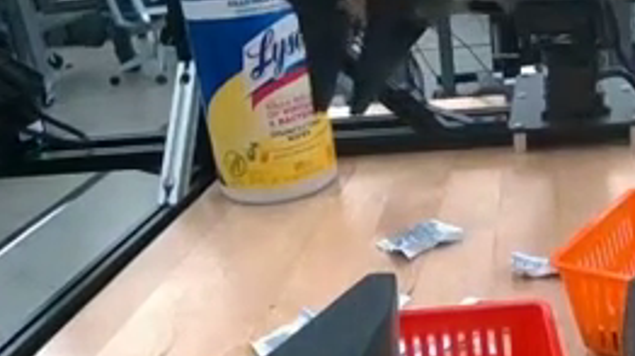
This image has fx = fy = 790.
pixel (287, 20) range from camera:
67.9 cm.
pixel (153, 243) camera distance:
69.5 cm.
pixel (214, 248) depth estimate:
66.3 cm.
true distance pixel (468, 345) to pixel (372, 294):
28.5 cm.
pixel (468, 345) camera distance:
36.7 cm.
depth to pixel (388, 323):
9.1 cm.
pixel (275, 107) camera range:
70.0 cm.
